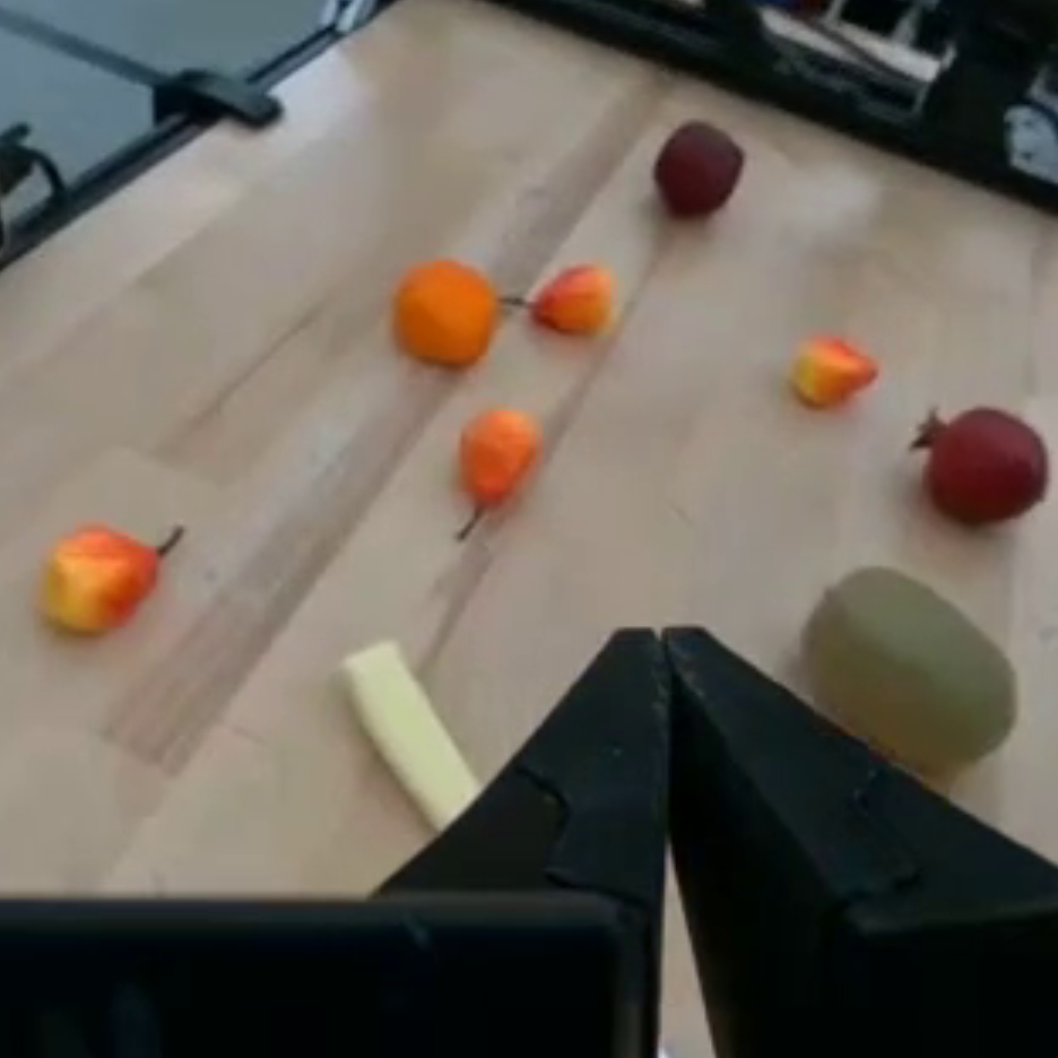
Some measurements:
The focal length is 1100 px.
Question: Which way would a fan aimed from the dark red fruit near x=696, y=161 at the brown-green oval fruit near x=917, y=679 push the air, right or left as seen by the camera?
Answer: right

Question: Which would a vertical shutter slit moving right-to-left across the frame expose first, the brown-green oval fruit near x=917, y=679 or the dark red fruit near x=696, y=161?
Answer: the brown-green oval fruit

